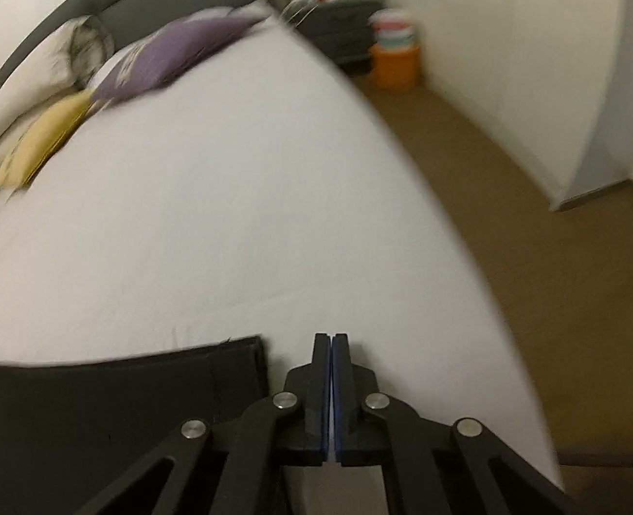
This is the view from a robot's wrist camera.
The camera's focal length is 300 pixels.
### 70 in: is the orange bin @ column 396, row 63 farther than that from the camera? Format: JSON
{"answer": false}

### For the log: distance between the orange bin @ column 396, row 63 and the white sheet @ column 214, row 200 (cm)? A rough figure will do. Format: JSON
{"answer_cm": 146}

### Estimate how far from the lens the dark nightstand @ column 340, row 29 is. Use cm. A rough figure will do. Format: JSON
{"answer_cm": 124}

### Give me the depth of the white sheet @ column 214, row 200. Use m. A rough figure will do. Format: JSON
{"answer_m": 0.27}

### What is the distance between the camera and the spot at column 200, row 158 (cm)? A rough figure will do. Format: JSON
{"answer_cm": 32}

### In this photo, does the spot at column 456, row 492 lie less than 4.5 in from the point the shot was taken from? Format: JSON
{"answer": true}

